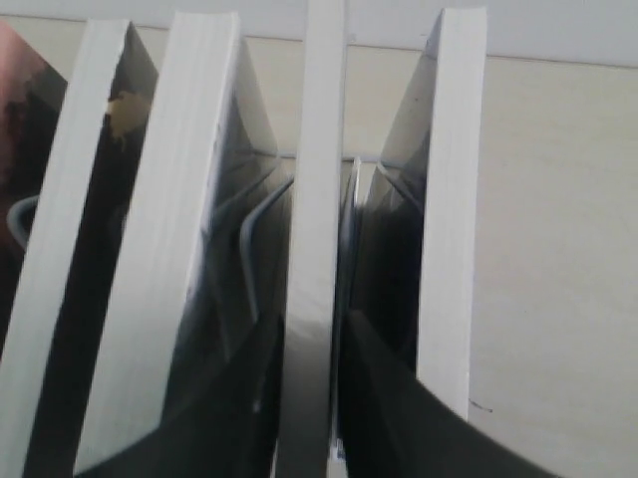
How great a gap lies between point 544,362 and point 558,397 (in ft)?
0.07

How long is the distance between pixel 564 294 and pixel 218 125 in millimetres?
259

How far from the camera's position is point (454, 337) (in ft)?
0.35

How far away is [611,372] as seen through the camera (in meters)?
0.29

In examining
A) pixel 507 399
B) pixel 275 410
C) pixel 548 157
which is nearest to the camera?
pixel 275 410

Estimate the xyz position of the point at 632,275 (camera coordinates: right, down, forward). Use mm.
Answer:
(191, 35, 301)

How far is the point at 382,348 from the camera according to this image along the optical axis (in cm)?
9.9

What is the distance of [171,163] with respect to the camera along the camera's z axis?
12.2 cm

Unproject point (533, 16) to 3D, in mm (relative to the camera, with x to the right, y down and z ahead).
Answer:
(133, -124, 304)

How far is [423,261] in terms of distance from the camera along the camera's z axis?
0.367ft

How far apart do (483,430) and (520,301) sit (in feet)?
0.26

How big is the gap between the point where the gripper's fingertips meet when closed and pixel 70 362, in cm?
6.0

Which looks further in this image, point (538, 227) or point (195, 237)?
point (538, 227)

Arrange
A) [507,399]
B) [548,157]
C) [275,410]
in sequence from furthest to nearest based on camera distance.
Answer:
[548,157], [507,399], [275,410]

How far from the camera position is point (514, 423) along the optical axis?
288mm

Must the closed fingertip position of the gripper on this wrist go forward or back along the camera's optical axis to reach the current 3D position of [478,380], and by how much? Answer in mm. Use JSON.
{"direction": "forward", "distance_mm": 175}

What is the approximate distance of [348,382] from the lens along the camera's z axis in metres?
0.10

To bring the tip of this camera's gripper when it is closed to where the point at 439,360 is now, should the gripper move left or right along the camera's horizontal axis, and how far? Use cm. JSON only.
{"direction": "right", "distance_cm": 2.7}

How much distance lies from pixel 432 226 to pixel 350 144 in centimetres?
22.9

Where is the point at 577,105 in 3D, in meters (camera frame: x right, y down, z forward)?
(0.173, -0.075, 0.330)

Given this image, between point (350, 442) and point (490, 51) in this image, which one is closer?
point (350, 442)

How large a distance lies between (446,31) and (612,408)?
26.1cm

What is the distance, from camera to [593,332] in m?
0.30

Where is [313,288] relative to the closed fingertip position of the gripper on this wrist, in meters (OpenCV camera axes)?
(0.000, -0.016, -0.011)

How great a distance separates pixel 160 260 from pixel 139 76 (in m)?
0.06

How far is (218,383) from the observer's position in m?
0.08

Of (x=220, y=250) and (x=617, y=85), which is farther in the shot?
(x=617, y=85)
